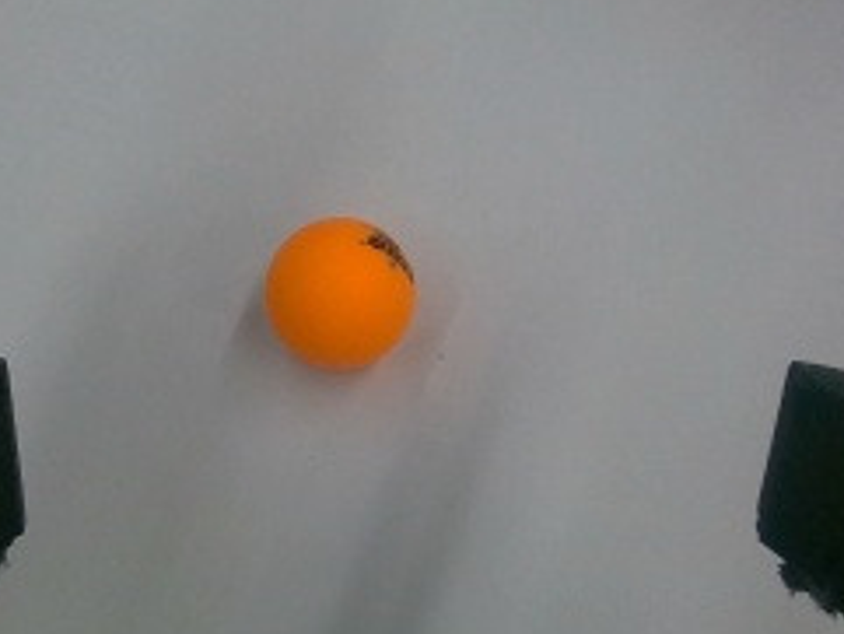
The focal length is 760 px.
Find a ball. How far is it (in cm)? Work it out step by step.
Location: (337, 292)
Edge pixels: (339, 218), (339, 369)
Size in the image = 369 - 218 = 151 px
Physical size ~ 3.9 cm
Distance from the camera = focal length * physical size / size in the image = 760 * 3.9 / 151 = 19.6 cm
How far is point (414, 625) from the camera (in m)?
0.199
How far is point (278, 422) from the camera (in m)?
0.224
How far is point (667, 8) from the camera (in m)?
0.247
